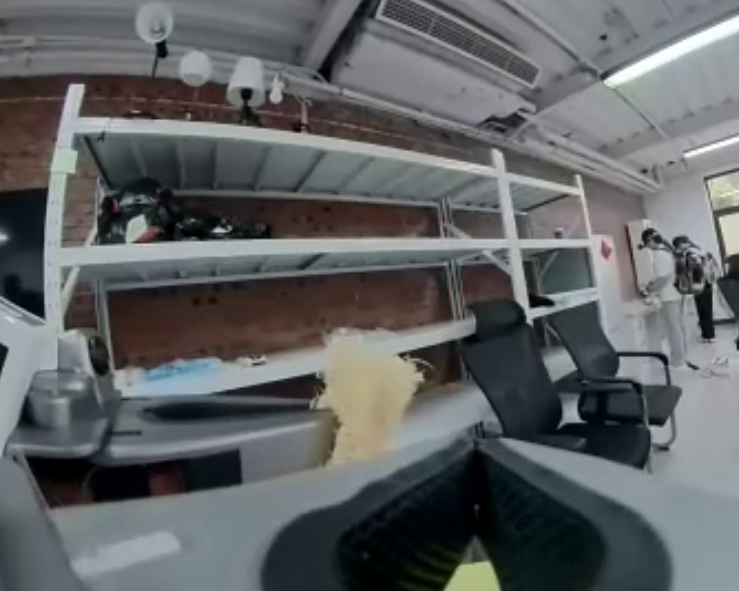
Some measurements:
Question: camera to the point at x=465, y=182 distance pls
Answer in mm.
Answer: Approximately 1945 millimeters.

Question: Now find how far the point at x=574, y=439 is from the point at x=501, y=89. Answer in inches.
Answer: Best guess: 89.2 inches.

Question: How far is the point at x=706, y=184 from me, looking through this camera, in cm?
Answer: It's about 337.0 centimeters away.

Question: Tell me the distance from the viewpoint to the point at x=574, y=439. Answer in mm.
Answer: That's 928 millimeters.

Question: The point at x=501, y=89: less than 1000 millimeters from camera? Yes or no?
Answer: no

